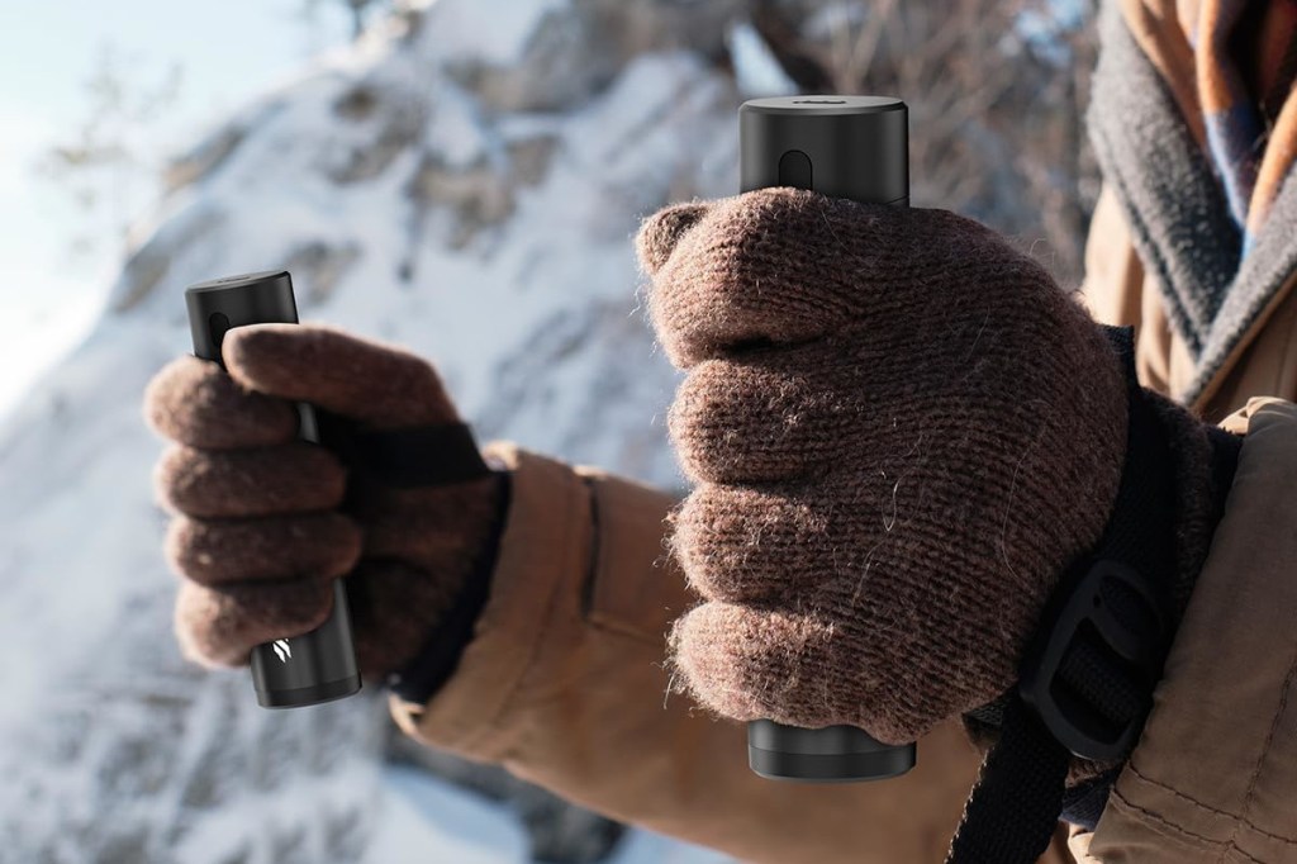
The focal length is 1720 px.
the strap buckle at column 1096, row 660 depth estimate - 31.9 cm
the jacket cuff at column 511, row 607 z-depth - 51.0 cm
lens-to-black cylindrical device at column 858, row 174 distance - 33.2 cm
